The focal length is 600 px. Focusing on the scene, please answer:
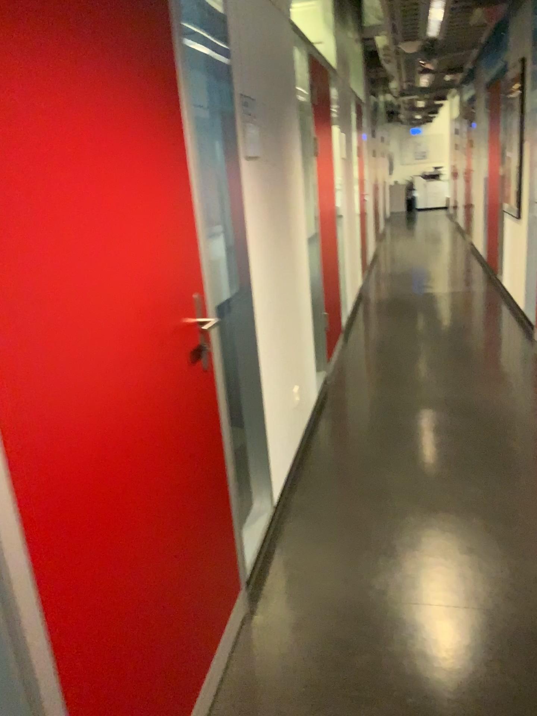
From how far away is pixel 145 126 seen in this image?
1.33 m

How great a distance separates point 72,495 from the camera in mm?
1046

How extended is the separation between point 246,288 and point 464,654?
1394 mm

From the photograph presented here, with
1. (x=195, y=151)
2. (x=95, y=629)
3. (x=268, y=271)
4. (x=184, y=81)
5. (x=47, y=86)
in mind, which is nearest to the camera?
(x=47, y=86)

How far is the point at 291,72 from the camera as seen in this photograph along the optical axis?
2.94m

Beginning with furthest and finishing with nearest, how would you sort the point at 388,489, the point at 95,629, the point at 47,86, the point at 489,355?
the point at 489,355 → the point at 388,489 → the point at 95,629 → the point at 47,86

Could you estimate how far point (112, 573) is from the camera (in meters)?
1.16

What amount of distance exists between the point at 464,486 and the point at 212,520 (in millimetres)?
1468

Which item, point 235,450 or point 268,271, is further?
point 268,271

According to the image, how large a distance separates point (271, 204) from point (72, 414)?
5.61 ft

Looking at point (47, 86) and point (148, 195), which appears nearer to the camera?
point (47, 86)

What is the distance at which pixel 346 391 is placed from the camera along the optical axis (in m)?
3.97

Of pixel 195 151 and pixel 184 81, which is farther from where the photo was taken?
pixel 195 151

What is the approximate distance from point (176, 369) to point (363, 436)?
6.63 ft

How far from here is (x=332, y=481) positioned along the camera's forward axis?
287 cm

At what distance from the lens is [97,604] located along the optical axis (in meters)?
1.11

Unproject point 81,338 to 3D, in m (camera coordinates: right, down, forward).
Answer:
(-0.33, -0.02, 1.07)

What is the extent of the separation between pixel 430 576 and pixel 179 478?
1158mm

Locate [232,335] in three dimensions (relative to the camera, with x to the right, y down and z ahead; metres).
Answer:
(-0.12, -0.05, 2.06)

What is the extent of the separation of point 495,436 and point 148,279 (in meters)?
2.47

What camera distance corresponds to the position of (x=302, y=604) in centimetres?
207

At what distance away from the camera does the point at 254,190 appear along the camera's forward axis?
91.0 inches

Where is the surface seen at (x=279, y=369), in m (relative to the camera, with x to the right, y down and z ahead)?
(0.05, 0.08, 2.64)
